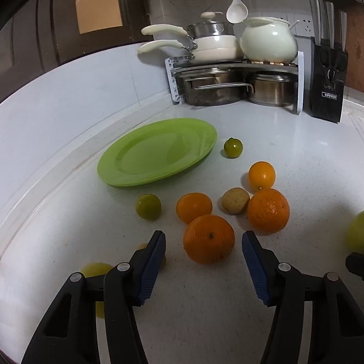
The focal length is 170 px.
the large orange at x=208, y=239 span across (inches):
1.6
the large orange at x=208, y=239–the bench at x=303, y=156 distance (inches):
8.3
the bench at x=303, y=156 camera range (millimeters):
237
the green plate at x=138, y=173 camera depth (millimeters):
250
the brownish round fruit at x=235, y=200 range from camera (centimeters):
16.7
